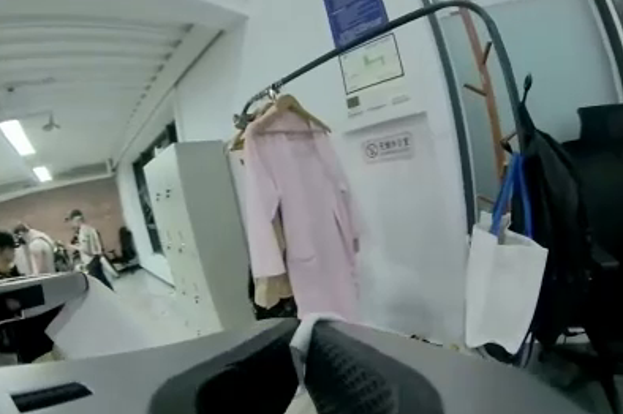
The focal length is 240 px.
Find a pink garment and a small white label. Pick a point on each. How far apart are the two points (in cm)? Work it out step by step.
Pink garment: pixel (294, 176), depth ≈ 84.5 cm
Small white label: pixel (386, 147), depth ≈ 109.7 cm
Difference in the image plane ≈ 45.9 cm
Depth difference = 109.7 - 84.5 = 25.2 cm
Total distance = √(difference in the image plane² + depth difference²) = √(45.9² + 25.2²) = 52.4 cm
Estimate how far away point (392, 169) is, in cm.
110.3
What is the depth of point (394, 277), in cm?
121.6
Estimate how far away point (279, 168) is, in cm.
80.6
